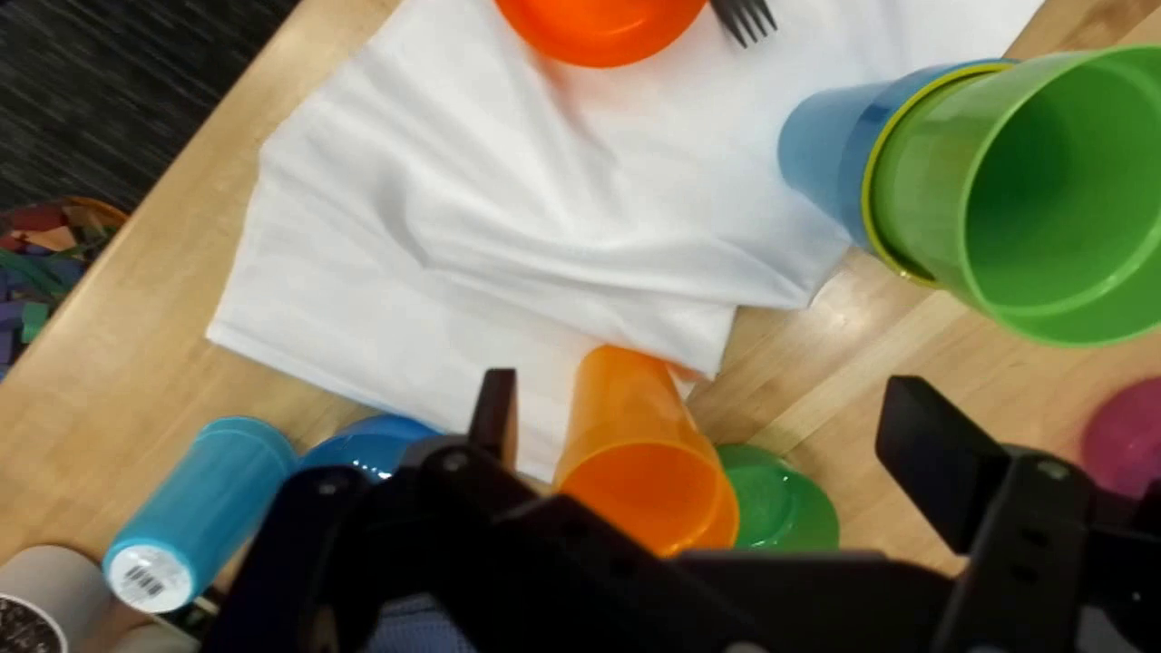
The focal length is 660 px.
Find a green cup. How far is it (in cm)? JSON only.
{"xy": [1018, 173], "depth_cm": 26.5}
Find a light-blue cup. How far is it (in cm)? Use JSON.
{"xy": [200, 515], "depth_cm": 38.3}
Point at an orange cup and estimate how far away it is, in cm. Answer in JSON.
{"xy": [639, 468], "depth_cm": 35.3}
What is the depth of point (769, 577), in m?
0.090
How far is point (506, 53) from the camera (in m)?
0.373
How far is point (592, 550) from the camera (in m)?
0.085
